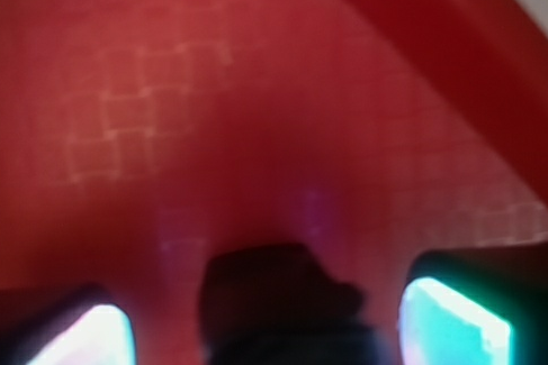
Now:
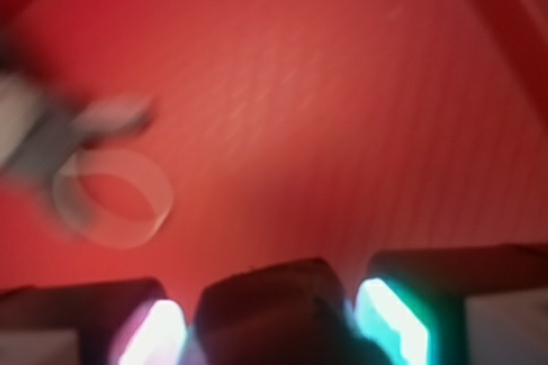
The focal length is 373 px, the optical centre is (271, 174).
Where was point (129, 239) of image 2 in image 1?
out of view
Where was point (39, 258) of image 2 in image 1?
out of view
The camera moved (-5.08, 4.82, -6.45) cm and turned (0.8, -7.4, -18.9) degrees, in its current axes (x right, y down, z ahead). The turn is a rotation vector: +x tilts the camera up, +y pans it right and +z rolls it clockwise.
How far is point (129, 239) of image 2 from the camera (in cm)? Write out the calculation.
Match in image 1: out of view, so can't triangulate
Depth: about 16.4 cm
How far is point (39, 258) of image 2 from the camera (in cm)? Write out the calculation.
Match in image 1: out of view, so can't triangulate
Depth: about 16.9 cm
